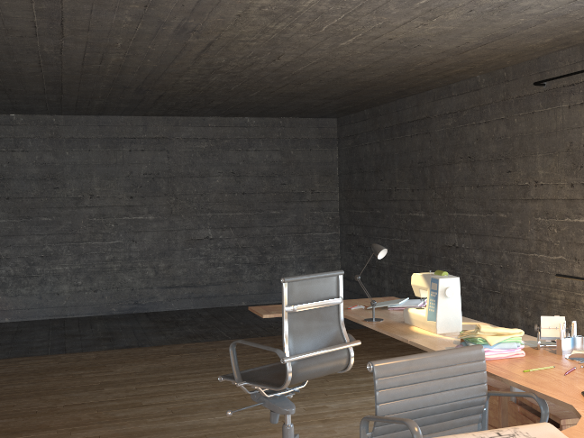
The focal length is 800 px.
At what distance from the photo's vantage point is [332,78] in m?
7.50

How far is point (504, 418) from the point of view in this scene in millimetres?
3363

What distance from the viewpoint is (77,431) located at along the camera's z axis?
16.6 ft

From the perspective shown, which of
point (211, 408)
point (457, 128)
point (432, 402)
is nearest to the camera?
point (432, 402)

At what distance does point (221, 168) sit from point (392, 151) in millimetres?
2637

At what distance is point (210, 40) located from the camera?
18.3 ft

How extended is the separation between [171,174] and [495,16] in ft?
21.6

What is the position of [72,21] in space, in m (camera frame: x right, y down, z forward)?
(-1.35, -1.22, 4.94)

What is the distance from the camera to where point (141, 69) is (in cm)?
684

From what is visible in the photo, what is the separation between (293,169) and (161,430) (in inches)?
260

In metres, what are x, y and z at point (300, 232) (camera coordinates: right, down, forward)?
(0.13, 0.19, 11.30)

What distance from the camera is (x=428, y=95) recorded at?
8.47 m

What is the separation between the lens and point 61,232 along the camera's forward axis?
34.2 feet

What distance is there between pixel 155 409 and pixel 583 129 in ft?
12.2

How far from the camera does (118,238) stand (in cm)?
1063

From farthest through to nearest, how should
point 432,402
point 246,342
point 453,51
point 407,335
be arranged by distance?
point 453,51
point 246,342
point 407,335
point 432,402

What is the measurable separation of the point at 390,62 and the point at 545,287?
228 cm

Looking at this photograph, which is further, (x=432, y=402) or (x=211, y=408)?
(x=211, y=408)

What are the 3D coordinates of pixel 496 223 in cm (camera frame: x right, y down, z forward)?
(188, 4, 721)

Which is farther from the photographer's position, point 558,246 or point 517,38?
point 558,246

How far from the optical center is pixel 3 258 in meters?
10.3

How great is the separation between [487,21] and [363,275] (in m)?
5.90

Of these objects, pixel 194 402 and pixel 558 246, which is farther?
pixel 558 246
